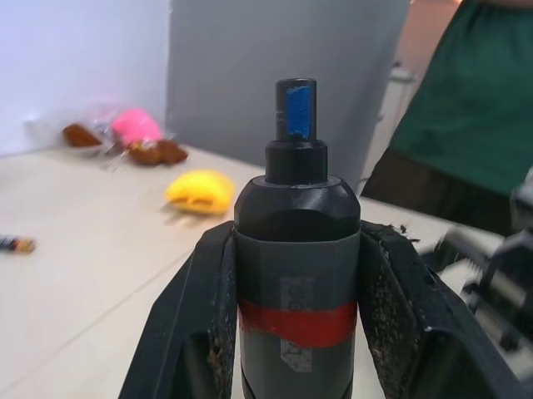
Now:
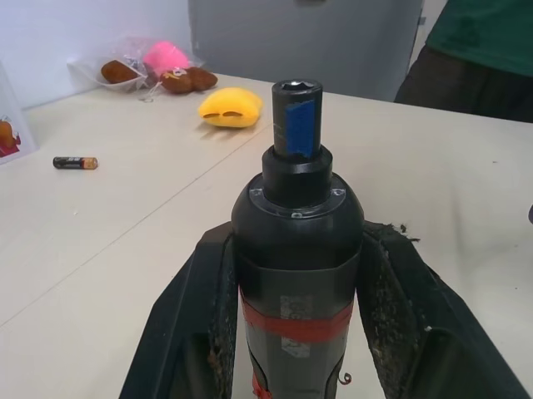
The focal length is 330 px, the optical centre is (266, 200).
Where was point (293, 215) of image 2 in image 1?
moved
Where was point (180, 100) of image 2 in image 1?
[146, 174]
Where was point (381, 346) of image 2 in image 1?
on the gripper
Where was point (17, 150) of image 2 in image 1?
out of view
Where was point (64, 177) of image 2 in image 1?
out of view
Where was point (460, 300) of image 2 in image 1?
on the gripper
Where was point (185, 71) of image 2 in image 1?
[154, 143]
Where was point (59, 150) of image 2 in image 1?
out of view
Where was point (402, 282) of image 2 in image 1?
on the gripper
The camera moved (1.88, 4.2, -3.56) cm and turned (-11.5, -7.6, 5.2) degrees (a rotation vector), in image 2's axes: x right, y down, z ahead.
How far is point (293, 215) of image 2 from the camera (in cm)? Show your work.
In image 1: it moved, so can't triangulate
Depth: about 7.4 cm
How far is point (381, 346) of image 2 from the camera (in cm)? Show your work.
In image 1: it moves with the camera, so can't triangulate
Depth: about 7.4 cm
